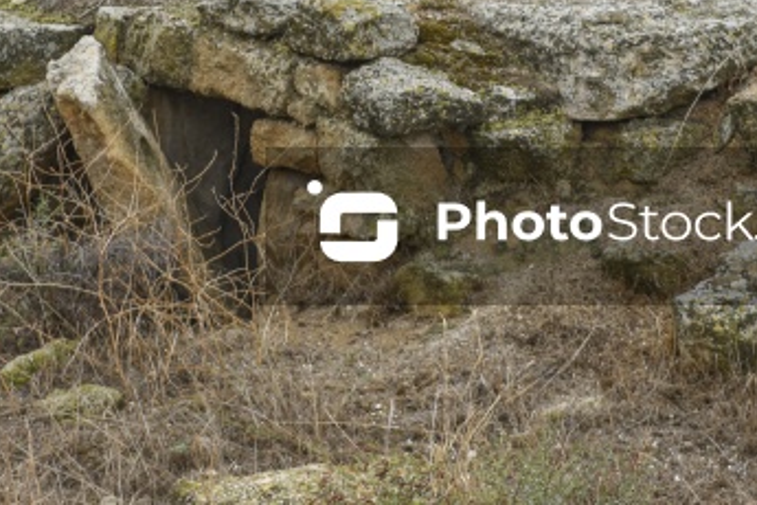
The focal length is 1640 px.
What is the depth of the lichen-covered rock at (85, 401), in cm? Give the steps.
Endpoints: (36, 403), (123, 397)
Actual size: about 24.0 cm
Size in pixels = sqrt((123 - 36)^2 + (403 - 397)^2) = 87 px
Depth = focal length * actual size / size in pixels = 1640 * 24.0 / 87 = 452.4 cm
